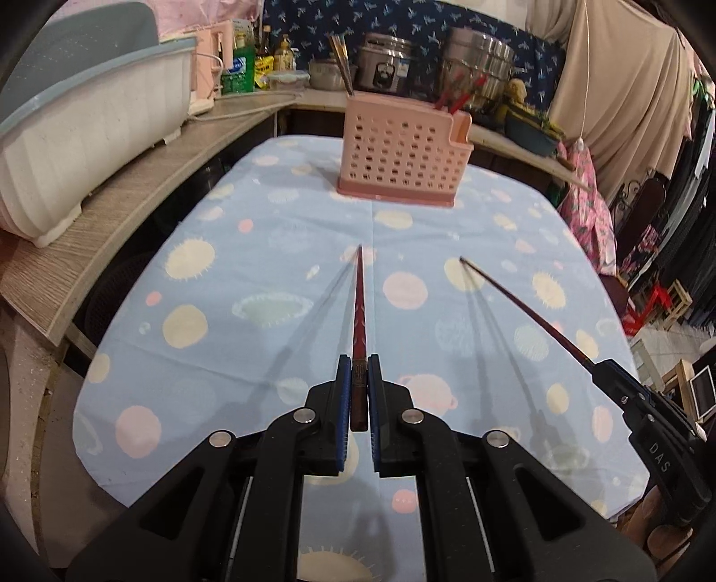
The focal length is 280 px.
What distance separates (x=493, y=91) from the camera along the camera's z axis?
71.4 cm

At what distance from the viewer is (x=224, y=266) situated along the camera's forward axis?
26.7cm

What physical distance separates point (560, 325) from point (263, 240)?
37.5 cm

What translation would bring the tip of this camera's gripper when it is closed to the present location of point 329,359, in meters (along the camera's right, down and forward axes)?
(-0.024, 0.022, 0.088)

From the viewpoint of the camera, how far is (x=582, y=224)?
803mm

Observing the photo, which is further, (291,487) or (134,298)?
(134,298)

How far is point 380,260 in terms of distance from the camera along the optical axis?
11.84 inches

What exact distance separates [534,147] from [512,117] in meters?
0.134

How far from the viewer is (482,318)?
0.875 feet

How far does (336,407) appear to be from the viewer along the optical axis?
8.2cm

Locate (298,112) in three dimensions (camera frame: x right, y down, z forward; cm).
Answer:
(-18.8, -55.5, 71.7)

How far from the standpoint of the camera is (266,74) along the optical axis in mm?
785

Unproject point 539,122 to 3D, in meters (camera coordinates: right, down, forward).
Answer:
(0.599, -0.557, 0.643)

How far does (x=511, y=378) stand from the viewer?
0.224 metres

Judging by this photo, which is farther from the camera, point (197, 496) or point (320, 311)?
point (320, 311)

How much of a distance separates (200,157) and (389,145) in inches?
10.47

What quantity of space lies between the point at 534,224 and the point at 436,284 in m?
0.298

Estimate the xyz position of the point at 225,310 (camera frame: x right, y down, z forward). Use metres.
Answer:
(-0.124, 0.019, 0.234)

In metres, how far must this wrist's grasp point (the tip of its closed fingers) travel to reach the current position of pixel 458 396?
0.127

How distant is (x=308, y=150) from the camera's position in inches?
18.95

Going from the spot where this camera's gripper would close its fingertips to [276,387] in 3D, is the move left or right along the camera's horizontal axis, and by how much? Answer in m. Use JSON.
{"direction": "left", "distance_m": 0.063}

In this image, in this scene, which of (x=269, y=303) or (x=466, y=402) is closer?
(x=466, y=402)

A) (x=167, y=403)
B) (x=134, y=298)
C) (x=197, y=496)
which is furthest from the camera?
(x=134, y=298)

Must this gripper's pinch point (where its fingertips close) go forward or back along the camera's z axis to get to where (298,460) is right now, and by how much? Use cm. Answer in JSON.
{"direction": "back", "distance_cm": 7.1}

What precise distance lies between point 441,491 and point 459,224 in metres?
0.373

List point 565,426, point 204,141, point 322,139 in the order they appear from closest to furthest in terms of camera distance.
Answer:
point 565,426, point 204,141, point 322,139

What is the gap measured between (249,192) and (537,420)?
449mm
